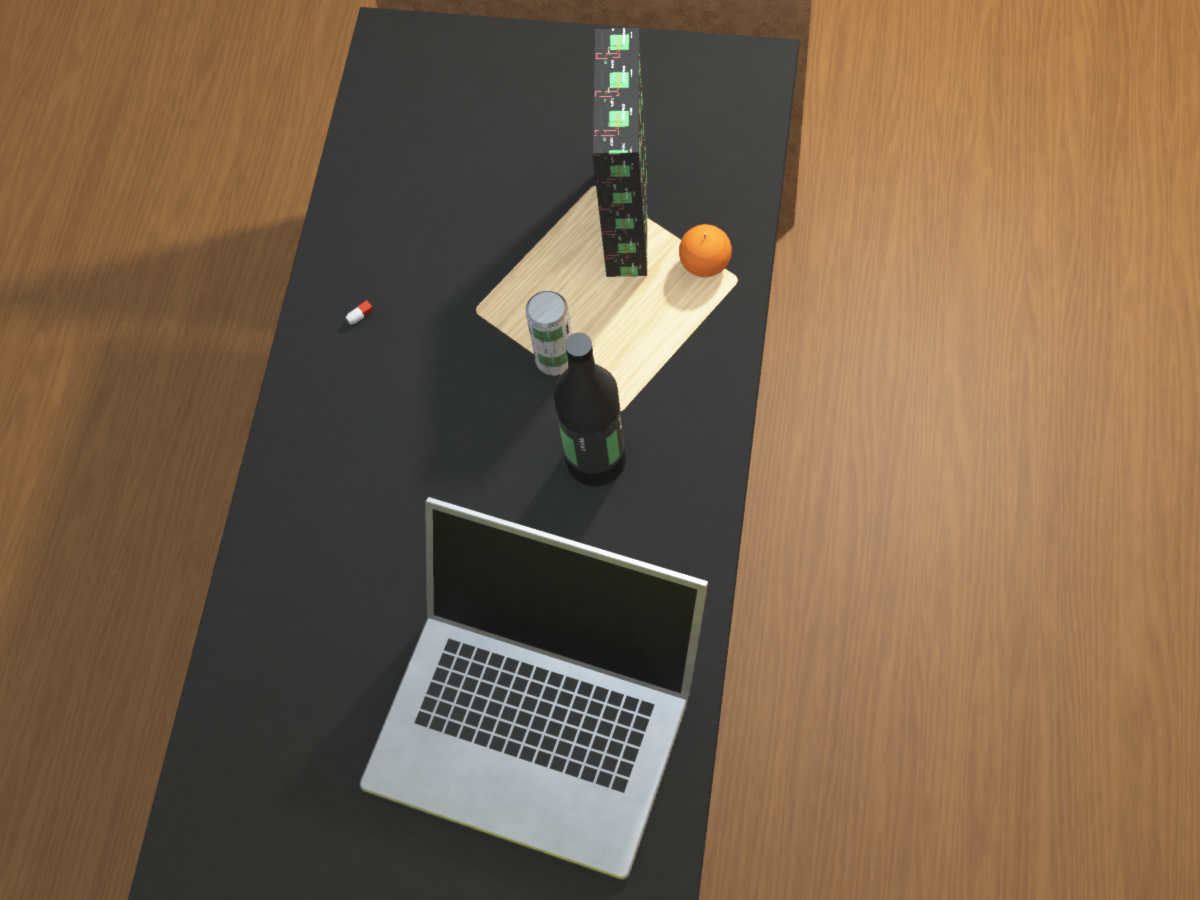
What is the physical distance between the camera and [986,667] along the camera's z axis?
2591 mm

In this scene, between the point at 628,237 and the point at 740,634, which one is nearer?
the point at 628,237

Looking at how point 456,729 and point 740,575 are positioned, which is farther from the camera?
point 740,575

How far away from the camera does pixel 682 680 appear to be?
6.329 ft

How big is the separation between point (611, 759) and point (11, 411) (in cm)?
149.0

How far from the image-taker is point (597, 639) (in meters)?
1.93

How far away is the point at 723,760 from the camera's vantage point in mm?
2554

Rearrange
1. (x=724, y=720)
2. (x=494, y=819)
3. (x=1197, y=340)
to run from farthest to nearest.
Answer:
(x=1197, y=340) > (x=724, y=720) > (x=494, y=819)

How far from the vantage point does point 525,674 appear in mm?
1976

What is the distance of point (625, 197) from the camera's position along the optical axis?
80.65 inches

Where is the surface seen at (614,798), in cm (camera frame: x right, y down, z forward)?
(1.7, 40.1, 190.7)

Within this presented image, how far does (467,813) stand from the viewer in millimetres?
1910

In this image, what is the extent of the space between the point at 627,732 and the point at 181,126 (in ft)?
5.71

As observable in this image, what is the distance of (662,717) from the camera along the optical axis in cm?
194.4

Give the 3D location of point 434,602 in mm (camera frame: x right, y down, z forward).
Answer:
(-199, 183, 1991)

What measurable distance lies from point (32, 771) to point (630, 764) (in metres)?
1.17

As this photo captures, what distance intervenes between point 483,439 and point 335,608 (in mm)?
287
